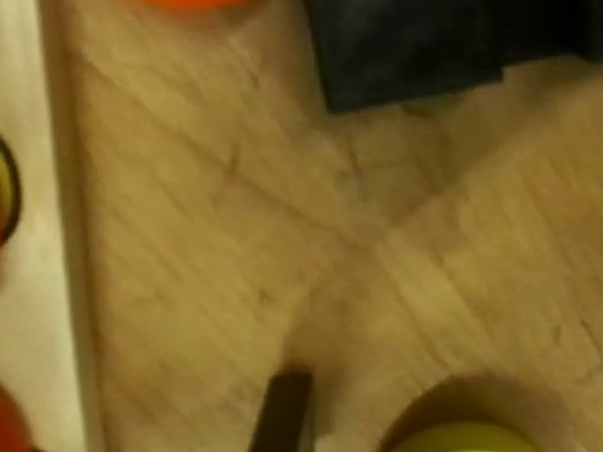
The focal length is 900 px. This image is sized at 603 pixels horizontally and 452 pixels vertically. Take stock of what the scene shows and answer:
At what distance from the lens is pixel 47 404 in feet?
0.487

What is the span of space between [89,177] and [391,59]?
0.053 meters

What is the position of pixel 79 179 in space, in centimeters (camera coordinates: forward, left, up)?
(14.8, 3.5, 0.7)

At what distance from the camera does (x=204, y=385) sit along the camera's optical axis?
0.521ft

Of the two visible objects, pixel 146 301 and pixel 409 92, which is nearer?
pixel 409 92

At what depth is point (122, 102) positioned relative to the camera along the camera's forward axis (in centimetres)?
14.4

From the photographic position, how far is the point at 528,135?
5.63 inches

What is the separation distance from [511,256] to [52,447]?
82 mm

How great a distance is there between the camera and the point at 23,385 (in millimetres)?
147

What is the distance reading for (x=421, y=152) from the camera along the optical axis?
0.145 metres

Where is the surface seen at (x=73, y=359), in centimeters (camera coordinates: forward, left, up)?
(14.6, 3.6, -2.1)

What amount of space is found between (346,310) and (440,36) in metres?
0.051

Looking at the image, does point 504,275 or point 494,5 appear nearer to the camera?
point 494,5

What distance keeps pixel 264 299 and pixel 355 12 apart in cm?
5.2

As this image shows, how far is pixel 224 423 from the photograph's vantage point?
0.161 m

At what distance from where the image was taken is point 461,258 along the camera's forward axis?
5.90 inches
